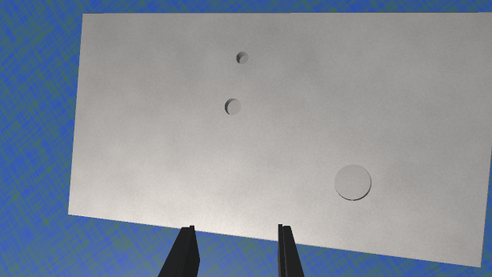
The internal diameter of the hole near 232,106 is 0.8cm.
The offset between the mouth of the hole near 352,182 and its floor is 0.5cm.
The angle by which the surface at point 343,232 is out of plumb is 90 deg.
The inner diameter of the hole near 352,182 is 1.6cm.
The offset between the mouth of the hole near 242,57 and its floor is 0.6cm.
